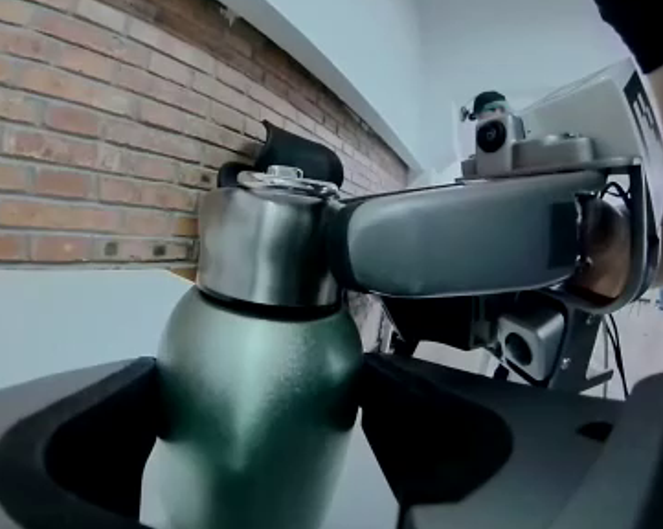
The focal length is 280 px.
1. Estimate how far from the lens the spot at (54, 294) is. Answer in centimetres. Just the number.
25.2
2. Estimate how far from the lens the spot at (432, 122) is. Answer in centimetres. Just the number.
198.0
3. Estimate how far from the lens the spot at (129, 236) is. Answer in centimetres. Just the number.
44.8
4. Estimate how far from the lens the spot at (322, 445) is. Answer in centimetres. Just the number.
9.8
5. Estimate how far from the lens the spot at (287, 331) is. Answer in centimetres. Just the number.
9.0
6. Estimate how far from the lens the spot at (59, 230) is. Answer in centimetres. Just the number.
32.5
